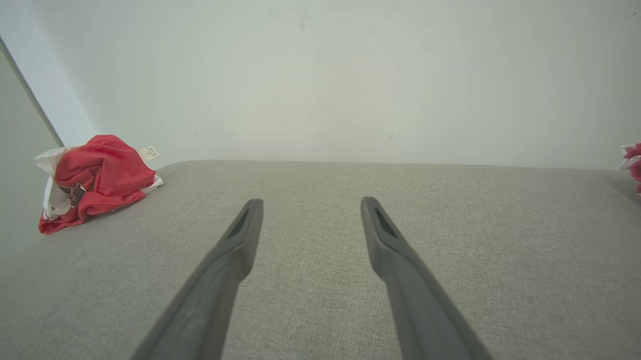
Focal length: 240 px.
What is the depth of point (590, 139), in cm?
42.4
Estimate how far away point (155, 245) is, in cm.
30.3
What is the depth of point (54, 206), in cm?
35.7
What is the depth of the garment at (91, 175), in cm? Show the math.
True span: about 11.3 cm
Endpoints: (82, 146), (103, 212)
Span in the image = sqrt((103 - 82)^2 + (212 - 146)^2) = 69 px
Distance from the camera = focal length * true span / span in the image = 240 * 11.3 / 69 = 39.3 cm
